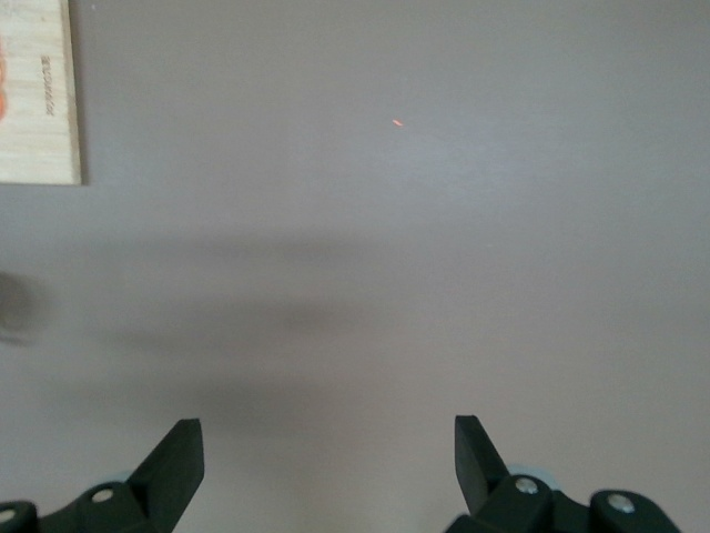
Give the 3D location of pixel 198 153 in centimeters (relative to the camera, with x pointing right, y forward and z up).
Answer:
(-20.5, 54.9, 14.7)

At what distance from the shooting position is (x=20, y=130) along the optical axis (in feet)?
1.762

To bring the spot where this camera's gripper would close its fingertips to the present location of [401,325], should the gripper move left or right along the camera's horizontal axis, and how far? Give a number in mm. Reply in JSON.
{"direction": "right", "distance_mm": 69}

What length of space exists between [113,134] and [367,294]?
388mm

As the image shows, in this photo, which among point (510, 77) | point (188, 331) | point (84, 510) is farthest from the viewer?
point (188, 331)

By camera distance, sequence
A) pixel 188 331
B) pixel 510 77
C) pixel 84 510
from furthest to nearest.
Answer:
pixel 188 331 > pixel 510 77 > pixel 84 510

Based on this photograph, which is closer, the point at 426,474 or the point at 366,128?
the point at 366,128

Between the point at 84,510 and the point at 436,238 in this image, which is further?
the point at 436,238

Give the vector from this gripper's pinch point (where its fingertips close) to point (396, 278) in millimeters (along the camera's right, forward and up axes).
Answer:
(62, 401, 47)

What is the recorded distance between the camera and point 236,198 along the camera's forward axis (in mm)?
556

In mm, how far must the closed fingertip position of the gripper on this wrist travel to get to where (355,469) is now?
505

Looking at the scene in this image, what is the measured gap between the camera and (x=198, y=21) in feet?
1.712

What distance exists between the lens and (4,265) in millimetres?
585

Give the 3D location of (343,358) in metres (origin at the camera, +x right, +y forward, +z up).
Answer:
(-0.020, 0.586, -0.122)

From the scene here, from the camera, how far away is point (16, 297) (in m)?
0.592

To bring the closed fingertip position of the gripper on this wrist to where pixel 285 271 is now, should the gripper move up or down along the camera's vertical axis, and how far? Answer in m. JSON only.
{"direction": "up", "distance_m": 0.055}

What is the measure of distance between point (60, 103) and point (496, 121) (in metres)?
0.542

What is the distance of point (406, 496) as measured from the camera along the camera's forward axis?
61.8 centimetres

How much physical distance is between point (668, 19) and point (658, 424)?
51.5 centimetres

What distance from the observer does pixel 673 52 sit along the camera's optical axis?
50.5cm

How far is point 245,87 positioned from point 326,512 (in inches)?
23.62

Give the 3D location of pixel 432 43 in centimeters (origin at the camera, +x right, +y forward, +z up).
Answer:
(9.0, 51.5, 27.1)

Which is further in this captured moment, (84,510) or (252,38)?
(252,38)

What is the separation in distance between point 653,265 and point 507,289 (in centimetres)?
18.8

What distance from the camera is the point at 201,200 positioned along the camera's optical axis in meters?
0.559

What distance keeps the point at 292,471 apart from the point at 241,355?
0.614ft

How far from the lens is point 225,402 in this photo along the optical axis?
1.984 ft
